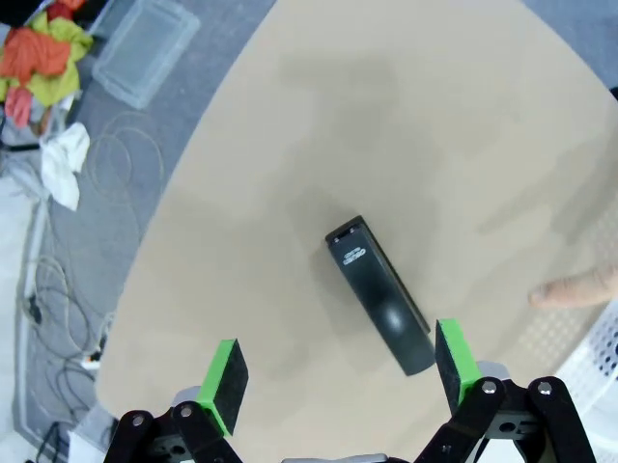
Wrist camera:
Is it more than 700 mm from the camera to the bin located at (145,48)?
yes
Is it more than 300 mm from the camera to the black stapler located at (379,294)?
no
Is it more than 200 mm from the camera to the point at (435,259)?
yes
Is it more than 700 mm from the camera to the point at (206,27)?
yes
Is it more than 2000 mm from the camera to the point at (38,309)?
no
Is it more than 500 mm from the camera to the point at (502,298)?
no
